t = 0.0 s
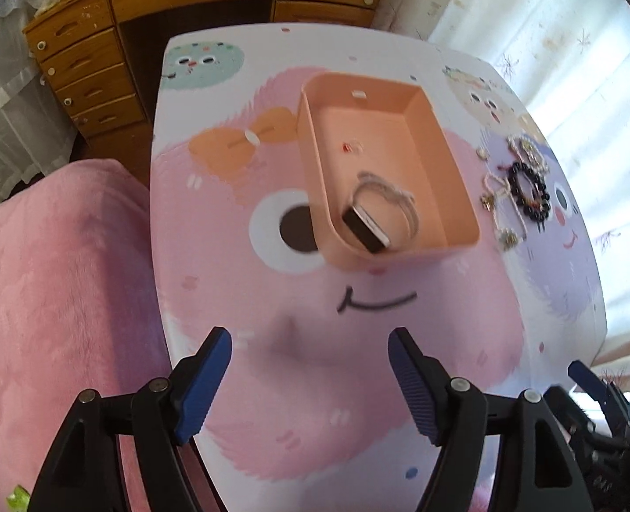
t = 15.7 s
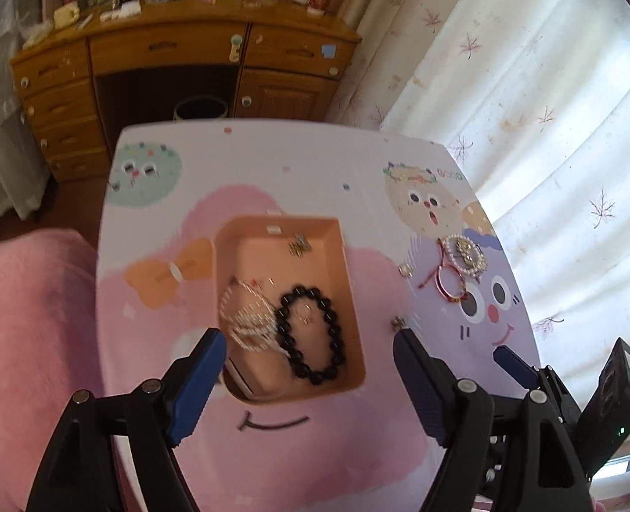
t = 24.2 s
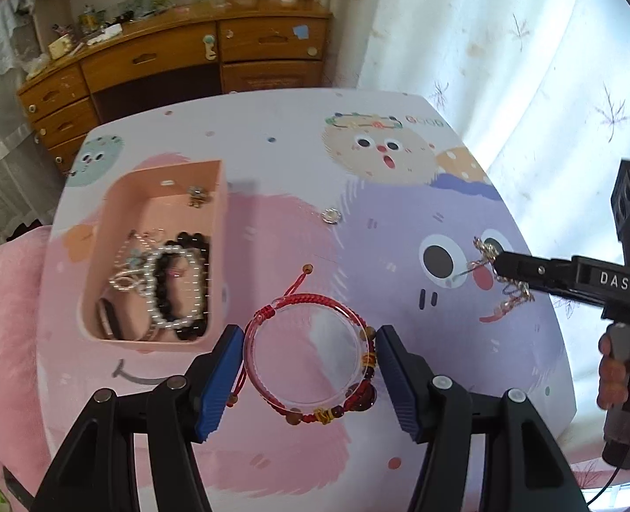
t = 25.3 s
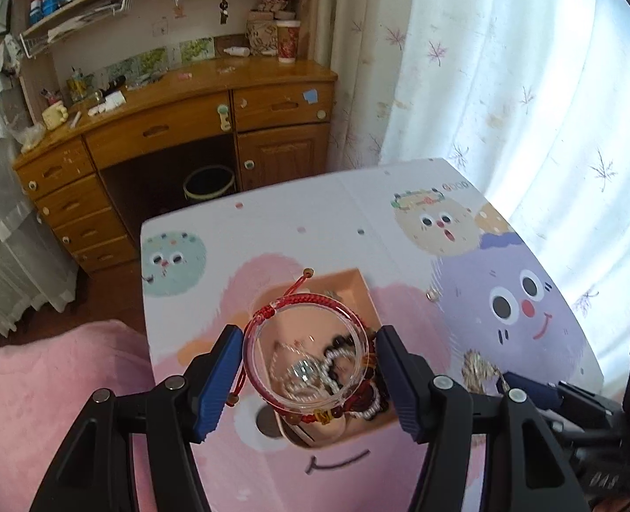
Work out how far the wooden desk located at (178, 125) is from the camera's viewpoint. 67.7cm
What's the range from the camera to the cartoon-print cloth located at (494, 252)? 40.8cm
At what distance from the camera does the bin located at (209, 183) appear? 112.5cm
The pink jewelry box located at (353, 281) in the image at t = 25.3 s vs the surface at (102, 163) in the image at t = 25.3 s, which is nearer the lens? the pink jewelry box located at (353, 281) in the image at t = 25.3 s
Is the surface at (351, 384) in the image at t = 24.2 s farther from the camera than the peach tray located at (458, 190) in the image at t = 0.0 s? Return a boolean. false
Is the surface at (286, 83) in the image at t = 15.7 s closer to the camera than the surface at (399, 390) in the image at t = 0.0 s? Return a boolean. false
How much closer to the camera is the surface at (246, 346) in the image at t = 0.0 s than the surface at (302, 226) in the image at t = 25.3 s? 22.8cm
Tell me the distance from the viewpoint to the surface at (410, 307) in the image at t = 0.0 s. 20.7cm
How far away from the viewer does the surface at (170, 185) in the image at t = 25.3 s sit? 106.8cm
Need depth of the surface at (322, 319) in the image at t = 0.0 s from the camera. 19.3cm
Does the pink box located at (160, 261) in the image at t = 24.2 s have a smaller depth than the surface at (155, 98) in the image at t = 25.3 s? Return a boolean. true
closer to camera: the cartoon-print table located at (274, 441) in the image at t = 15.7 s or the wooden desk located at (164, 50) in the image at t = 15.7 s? the cartoon-print table
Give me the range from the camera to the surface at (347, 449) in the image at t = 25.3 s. 22.7cm
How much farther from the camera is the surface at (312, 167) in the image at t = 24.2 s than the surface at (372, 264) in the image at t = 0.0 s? 13.0cm
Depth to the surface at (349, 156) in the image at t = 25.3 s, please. 86.1cm
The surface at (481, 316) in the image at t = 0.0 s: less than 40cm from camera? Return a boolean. true
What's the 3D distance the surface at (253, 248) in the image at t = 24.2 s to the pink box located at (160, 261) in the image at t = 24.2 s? 9.2cm
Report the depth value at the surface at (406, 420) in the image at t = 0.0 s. 18.1cm
